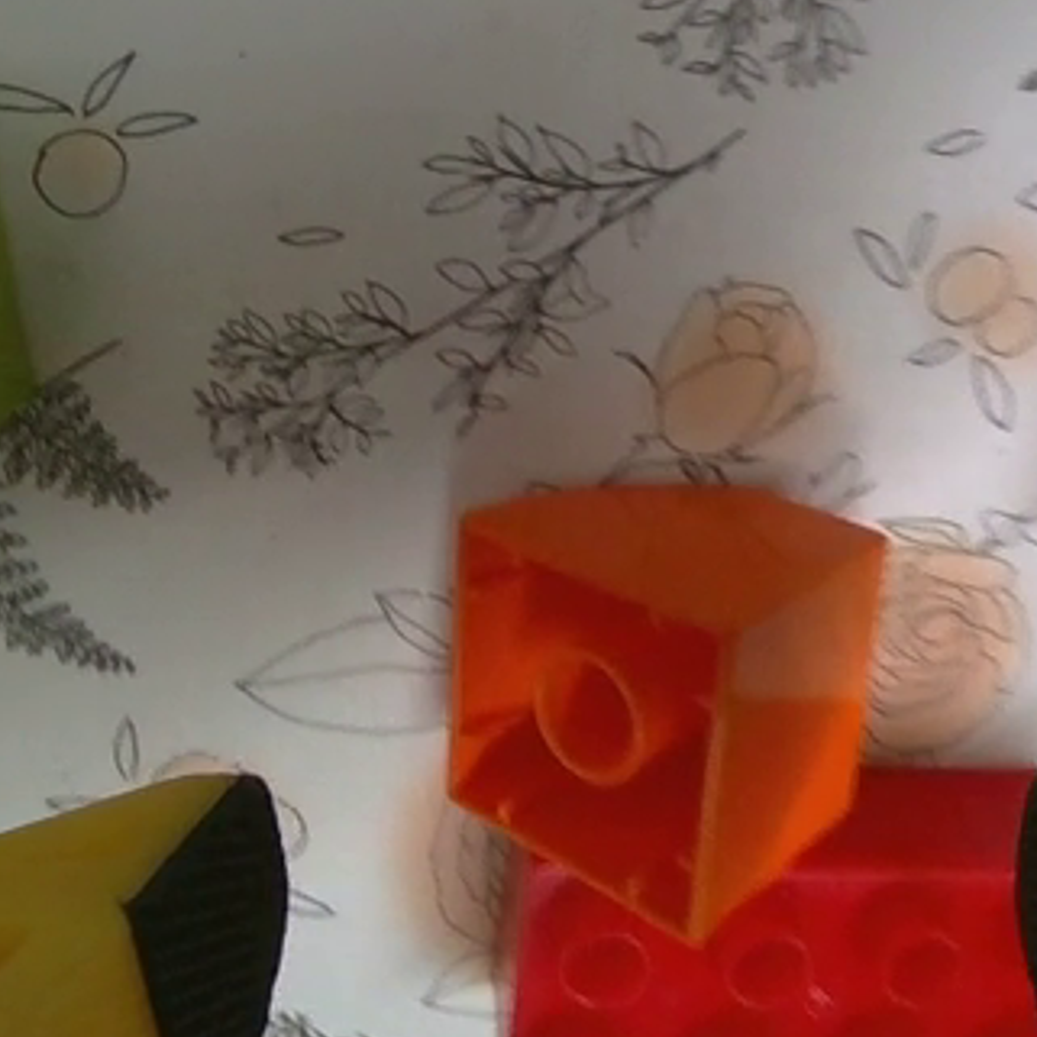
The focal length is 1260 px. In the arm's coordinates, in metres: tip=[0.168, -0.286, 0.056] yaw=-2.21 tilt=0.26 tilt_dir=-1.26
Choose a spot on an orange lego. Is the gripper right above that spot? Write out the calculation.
Orange lego: at (660, 641)
Spot straight below the gripper: (616, 712)
Error right in the image ≈ 0.005 m
Error up in the image ≈ 0.007 m
Image right, in the arm's axes = (cos(yaw), sin(yaw)) = (cos(-2.21), sin(-2.21)) = (-0.597, -0.803)
Image up, in the arm's axes = (-sin(yaw), cos(yaw)) = (0.803, -0.597)
Move = error right * image right + error up * image up = 0.005 * (-0.597, -0.803) + 0.007 * (0.803, -0.597) = (0.003, -0.008) m
Target = tip + move = (0.168, -0.286) + (0.003, -0.008) = (0.171, -0.294) m
Distance to move = sqrt(0.003^2 + (-0.008)^2) = 0.009 m
Lined up (within 0.02 m)? 0.009 < 0.02, so yes
